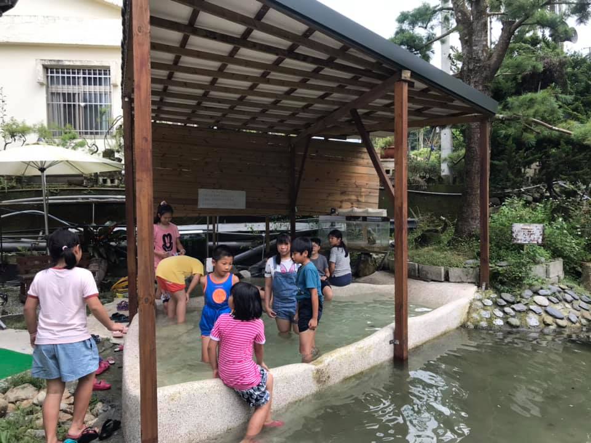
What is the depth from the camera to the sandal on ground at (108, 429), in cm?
304.3
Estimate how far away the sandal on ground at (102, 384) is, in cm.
378.7
